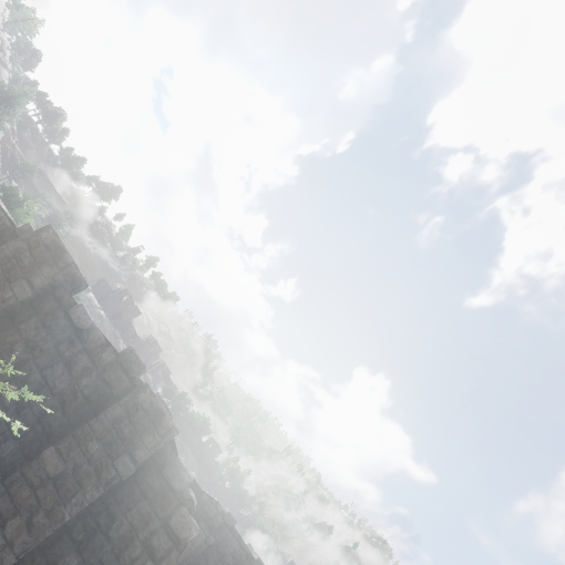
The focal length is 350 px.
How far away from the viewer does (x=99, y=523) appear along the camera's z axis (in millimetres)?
6418

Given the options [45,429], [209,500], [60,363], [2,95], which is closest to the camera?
[45,429]

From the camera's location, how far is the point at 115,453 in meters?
6.60

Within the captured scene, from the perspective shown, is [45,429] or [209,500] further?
[209,500]

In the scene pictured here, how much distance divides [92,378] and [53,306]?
1.87 m

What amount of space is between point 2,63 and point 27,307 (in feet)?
241

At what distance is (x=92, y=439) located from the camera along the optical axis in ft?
21.5

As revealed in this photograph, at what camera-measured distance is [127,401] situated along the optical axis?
6998mm

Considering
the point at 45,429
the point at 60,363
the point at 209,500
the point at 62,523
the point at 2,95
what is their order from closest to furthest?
1. the point at 62,523
2. the point at 45,429
3. the point at 60,363
4. the point at 209,500
5. the point at 2,95

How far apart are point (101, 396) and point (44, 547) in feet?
9.26

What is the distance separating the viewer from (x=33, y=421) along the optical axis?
665 cm

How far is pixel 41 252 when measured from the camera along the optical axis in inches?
296

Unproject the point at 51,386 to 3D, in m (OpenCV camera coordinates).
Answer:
(-4.90, 2.20, 6.98)

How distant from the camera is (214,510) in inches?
594

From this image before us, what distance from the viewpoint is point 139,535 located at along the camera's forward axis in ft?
21.5

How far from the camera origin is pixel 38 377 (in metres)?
6.96

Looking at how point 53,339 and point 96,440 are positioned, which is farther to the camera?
point 53,339

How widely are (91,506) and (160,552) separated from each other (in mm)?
1636

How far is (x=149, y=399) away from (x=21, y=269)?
12.9 ft

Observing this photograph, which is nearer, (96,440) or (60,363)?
(96,440)

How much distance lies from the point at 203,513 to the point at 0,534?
11.1 meters

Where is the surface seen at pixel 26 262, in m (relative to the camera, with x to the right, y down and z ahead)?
(-5.63, -0.42, 7.33)

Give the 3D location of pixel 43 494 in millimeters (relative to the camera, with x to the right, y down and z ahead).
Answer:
(-4431, 3931, 5994)
